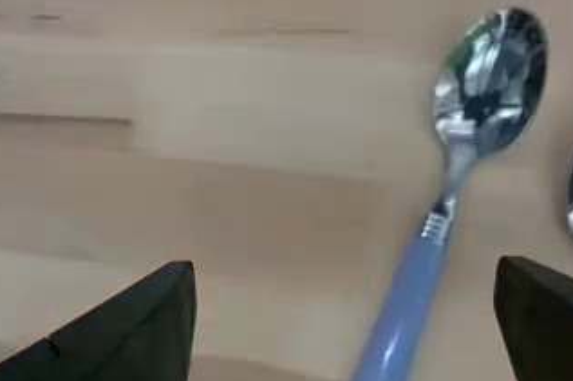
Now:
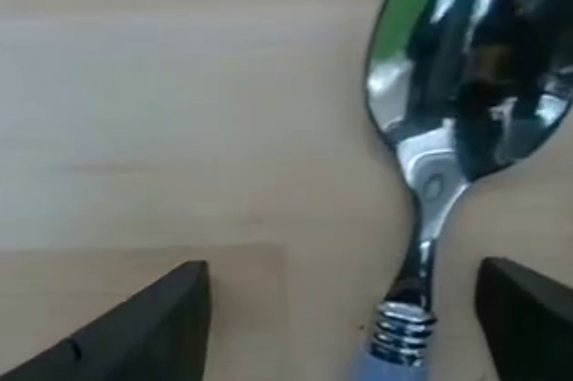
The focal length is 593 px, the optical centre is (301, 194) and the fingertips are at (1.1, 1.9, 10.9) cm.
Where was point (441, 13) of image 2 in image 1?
[470, 72]
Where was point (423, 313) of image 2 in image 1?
[447, 218]
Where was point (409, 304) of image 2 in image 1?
[440, 214]
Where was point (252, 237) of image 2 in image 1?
[366, 174]
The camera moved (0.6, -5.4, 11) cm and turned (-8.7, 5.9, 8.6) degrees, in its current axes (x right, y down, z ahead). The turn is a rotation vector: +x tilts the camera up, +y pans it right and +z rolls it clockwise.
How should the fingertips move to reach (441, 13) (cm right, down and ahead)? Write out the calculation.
Match in image 1: (470, 72)
Lens distortion: small
Without the rotation = (470, 72) rotated by (8.7, -5.9, -8.6) degrees = (385, -42)
Shift in x = 385 − 441 = -56 px
Pixels from centre = 385 − 301 = 84 px
Depth = (focal length × move right − pixels from centre × move ahead) / shift = (593 × 0.6 − 84 × 11) / (-56) = (355.8 − 924) / (-56) = -568.2 / (-56) = 10.1 cm
Right of the camera = (x − centre x) × depth / focal length = (441 − 301) × 10.1 / 593 = 2.4 cm
Down from the camera = (y − centre y) × depth / focal length = (13 − 194) × 10.1 / 593 = -3.1 cm
From the fingertips = (right, down, depth) − fingertips = (2.4, -3.1, 10.1) − (1.1, 1.9, 10.9) = (1.3, -5.0, -0.8) cm
Is that point where the fingertips would close? no
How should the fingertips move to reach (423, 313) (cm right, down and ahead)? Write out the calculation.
Match in image 1: (447, 218)
Lens distortion: small
Without the rotation = (447, 218) rotated by (8.7, -5.9, -8.6) degrees = (380, 111)
Shift in y = 111 − 313 = -202 px
Pixels from centre = 111 − 194 = -83 px
Depth = (focal length × move down − pixels from centre × move ahead) / shift = (593 × (-5.4) − (-83) × 11) / (-202) = (-3202.2 − (-913)) / (-202) = -2289.2 / (-202) = 11.3 cm
Right of the camera = (x − centre x) × depth / focal length = (423 − 301) × 11.3 / 593 = 2.3 cm
Down from the camera = (y − centre y) × depth / focal length = (313 − 194) × 11.3 / 593 = 2.3 cm
From the fingertips = (right, down, depth) − fingertips = (2.3, 2.3, 11.3) − (1.1, 1.9, 10.9) = (1.2, 0.4, 0.4) cm
Is that point where the fingertips would close? yes
